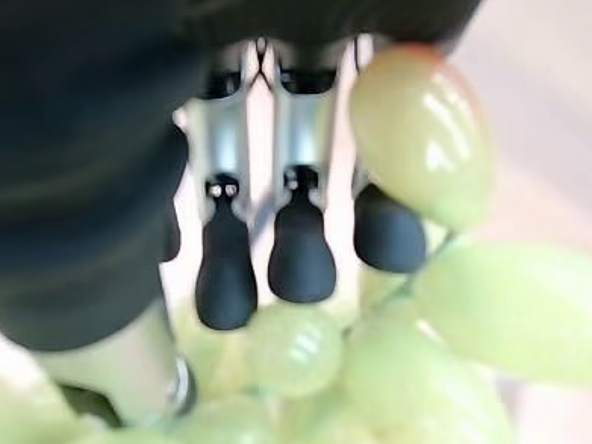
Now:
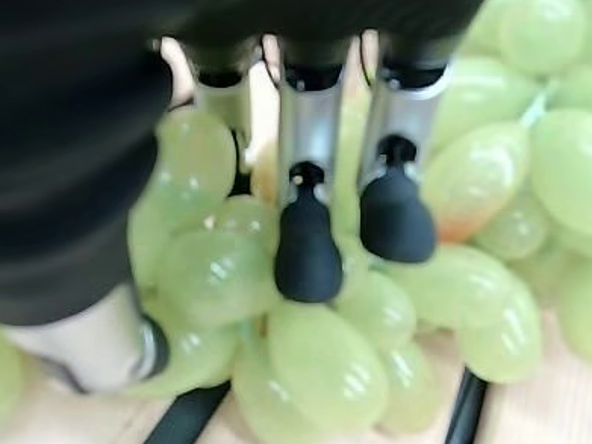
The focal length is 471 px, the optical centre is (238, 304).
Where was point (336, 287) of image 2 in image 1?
moved
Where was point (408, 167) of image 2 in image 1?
moved
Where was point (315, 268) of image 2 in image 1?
moved
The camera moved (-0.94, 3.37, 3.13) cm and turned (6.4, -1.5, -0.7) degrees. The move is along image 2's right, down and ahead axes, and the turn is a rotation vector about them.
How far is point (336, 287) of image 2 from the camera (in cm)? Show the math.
In image 1: it moved, so can't triangulate
Depth ~ 10.5 cm
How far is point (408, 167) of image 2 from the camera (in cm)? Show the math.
In image 1: it moved, so can't triangulate
Depth ~ 11.2 cm
